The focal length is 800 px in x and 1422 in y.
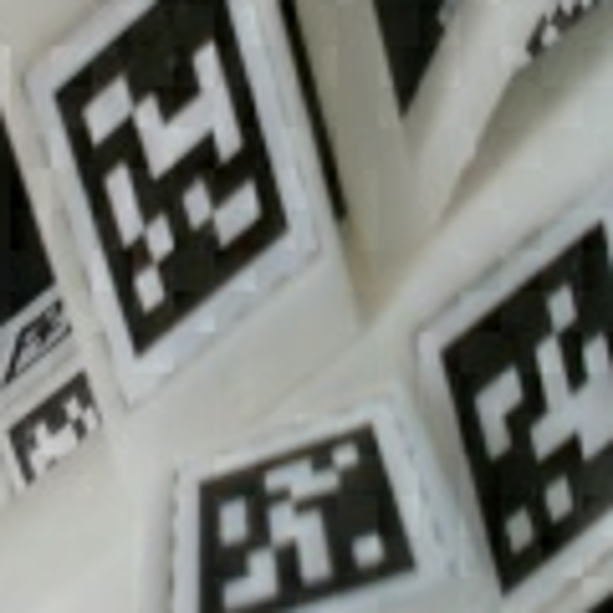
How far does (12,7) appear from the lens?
0.084 m

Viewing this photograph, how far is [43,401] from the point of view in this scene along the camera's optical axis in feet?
0.537

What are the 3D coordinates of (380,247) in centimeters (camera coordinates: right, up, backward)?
(0.9, 0.4, -10.2)

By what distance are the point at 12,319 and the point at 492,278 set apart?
13.2cm

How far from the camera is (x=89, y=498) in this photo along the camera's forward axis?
0.333 feet

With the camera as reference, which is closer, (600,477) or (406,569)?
(406,569)

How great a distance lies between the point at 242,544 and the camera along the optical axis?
8.1cm

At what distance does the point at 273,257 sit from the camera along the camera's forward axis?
0.305 feet

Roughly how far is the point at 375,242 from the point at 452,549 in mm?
33

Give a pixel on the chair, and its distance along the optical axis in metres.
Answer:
[181,155], 0.090 metres

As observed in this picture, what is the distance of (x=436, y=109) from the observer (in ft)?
0.334

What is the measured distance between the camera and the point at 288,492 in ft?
0.280

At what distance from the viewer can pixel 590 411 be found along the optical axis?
100mm

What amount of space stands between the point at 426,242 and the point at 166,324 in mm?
32

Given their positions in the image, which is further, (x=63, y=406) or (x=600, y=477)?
(x=63, y=406)

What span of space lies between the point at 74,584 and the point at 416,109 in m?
0.054

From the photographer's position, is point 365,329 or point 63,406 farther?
point 63,406

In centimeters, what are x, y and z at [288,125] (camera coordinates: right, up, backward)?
(-0.2, 1.1, -9.0)
